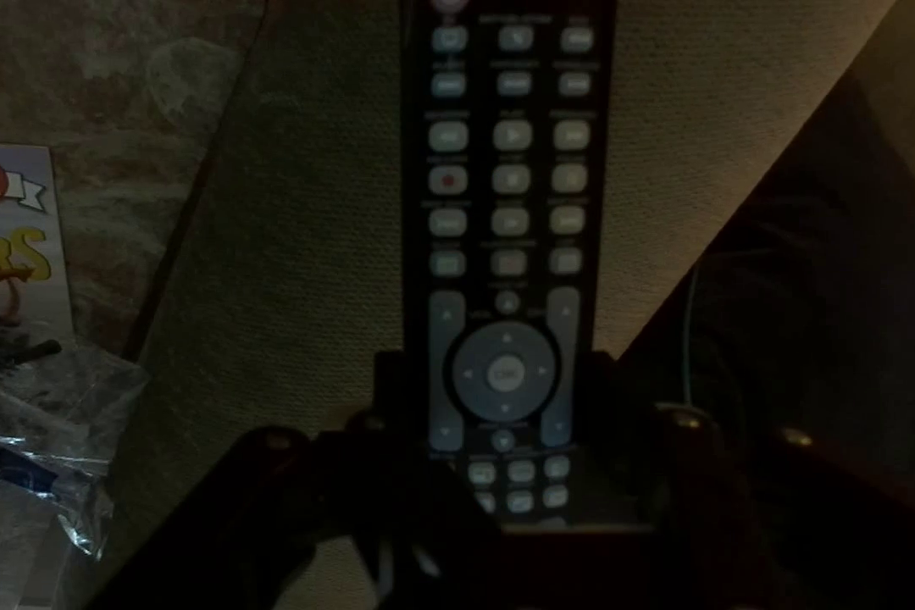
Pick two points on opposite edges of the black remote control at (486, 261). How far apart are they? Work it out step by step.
Physical span ~ 4.6 cm
Endpoints: (403, 261), (597, 261)
Apparent span = 597 - 403 = 194 px
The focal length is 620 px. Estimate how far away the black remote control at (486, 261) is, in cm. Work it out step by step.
Depth = focal length * physical span / apparent span = 620 * 4.6 / 194 = 14.7 cm
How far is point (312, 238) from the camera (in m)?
0.265
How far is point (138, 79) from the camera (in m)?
0.322
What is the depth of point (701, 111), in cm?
25.1
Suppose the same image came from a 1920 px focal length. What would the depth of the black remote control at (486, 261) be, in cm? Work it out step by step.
Depth = focal length * physical span / apparent span = 1920 * 4.6 / 194 = 45.5 cm
